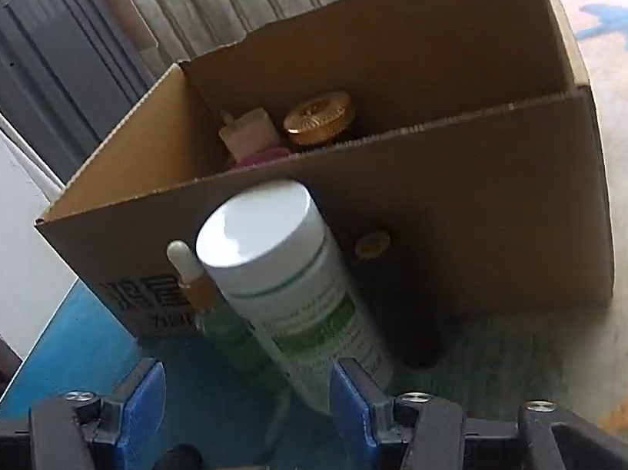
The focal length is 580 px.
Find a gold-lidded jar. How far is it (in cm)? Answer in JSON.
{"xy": [319, 118], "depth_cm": 41.8}
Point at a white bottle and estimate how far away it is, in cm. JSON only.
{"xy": [292, 287], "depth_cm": 22.2}
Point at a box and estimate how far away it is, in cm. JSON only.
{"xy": [484, 203], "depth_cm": 23.1}
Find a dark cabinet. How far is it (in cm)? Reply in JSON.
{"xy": [38, 34], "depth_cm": 119.9}
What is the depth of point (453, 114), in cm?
41.0
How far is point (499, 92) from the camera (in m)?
0.383
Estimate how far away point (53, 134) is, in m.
1.230
